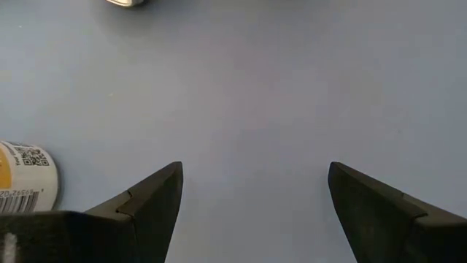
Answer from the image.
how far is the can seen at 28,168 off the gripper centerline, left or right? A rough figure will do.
13 centimetres to the left
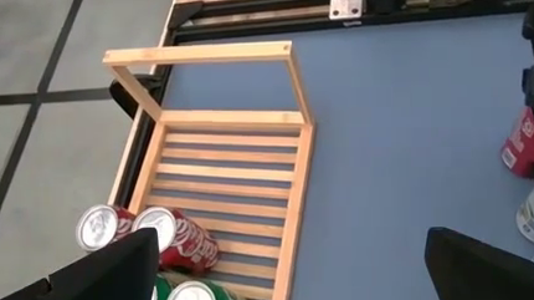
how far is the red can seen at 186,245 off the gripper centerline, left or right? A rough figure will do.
9 centimetres to the left
